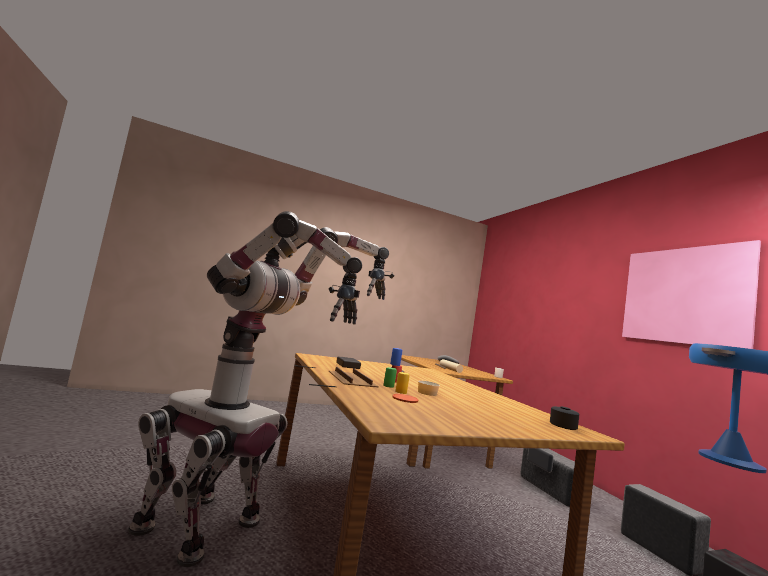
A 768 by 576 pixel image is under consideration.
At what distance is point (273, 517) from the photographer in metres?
1.776

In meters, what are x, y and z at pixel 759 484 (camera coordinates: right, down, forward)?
(2.190, 1.146, 2.067)

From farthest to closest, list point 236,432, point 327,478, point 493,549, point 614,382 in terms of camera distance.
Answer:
point 614,382 > point 327,478 > point 493,549 > point 236,432

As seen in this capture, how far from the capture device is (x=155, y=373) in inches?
135.73

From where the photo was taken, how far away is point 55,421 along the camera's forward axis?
2453mm

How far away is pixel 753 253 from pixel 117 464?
4079 mm

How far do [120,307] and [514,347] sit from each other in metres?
4.080

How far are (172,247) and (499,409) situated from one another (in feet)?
11.082

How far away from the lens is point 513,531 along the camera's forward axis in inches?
79.49

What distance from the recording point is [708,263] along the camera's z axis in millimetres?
2472

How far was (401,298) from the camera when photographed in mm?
4442

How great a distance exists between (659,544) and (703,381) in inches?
42.99

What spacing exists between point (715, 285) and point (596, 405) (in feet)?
4.208

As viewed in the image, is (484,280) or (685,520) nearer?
(685,520)

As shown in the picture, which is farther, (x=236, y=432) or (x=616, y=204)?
(x=616, y=204)

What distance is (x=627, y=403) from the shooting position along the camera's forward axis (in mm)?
2820

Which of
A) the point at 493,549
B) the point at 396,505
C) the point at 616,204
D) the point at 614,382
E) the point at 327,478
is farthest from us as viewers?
the point at 616,204

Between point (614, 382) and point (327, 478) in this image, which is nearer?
point (327, 478)

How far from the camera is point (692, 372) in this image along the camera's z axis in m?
2.464

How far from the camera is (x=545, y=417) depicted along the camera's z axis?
65.02 inches

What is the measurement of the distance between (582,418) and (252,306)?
3.031 m

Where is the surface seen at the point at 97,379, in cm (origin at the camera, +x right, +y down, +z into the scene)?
(-264.8, 84.6, 327.6)

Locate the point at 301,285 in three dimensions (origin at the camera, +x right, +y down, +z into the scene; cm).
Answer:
(-42.5, -1.3, 182.5)
